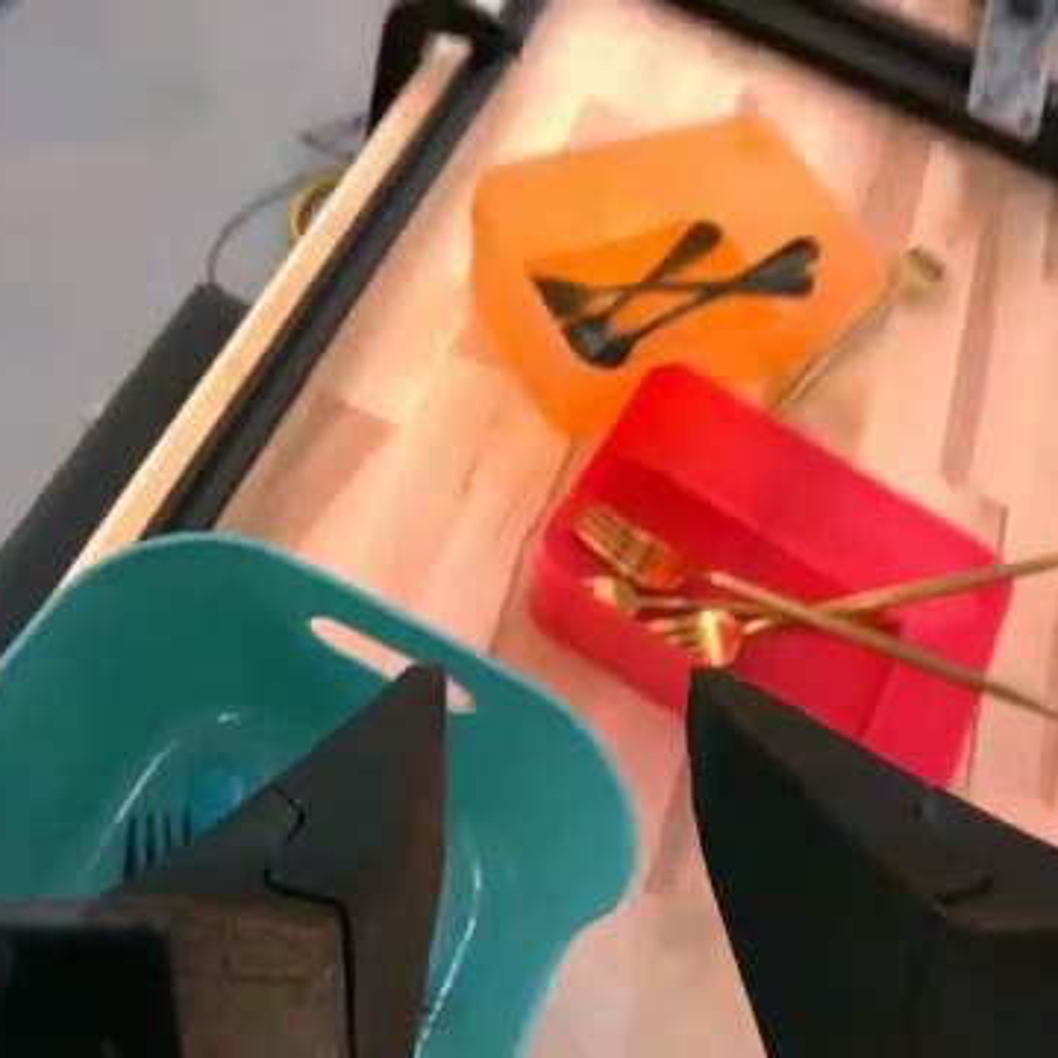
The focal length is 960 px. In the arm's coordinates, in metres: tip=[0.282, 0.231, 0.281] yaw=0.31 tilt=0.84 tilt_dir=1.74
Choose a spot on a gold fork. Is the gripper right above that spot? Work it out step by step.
Gold fork: at (624, 545)
Going straight down, the gripper lands at: (401, 938)
Gap right in the picture ≈ 0.099 m
Gap up in the picture ≈ 0.173 m
Picture right, in the arm's axes = (cos(yaw), sin(yaw)) = (cos(0.31), sin(0.31)) = (0.952, 0.305)
Picture up, in the arm's axes = (-sin(yaw), cos(yaw)) = (-0.305, 0.952)
Move = gap right × picture right + gap up × picture up = 0.099 × (0.952, 0.305) + 0.173 × (-0.305, 0.952) = (0.041, 0.195) m
Target = tip + move = (0.282, 0.231) + (0.041, 0.195) = (0.323, 0.426) m
Distance to move = √(0.041² + 0.195²) = 0.199 m
Lined up (within 0.02 m)? 0.199 ≥ 0.02, so no
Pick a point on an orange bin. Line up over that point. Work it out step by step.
Orange bin: at (583, 210)
Going straight down, the gripper lands at: (401, 938)
Gap right in the picture ≈ 0.081 m
Gap up in the picture ≈ 0.358 m
Picture right, in the arm's axes = (cos(yaw), sin(yaw)) = (cos(0.31), sin(0.31)) = (0.952, 0.305)
Picture up, in the arm's axes = (-sin(yaw), cos(yaw)) = (-0.305, 0.952)
Move = gap right × picture right + gap up × picture up = 0.081 × (0.952, 0.305) + 0.358 × (-0.305, 0.952) = (-0.032, 0.366) m
Target = tip + move = (0.282, 0.231) + (-0.032, 0.366) = (0.250, 0.597) m
Distance to move = √((-0.032)² + 0.366²) = 0.367 m
Lined up before the move (within 0.02 m)? 0.367 ≥ 0.02, so no
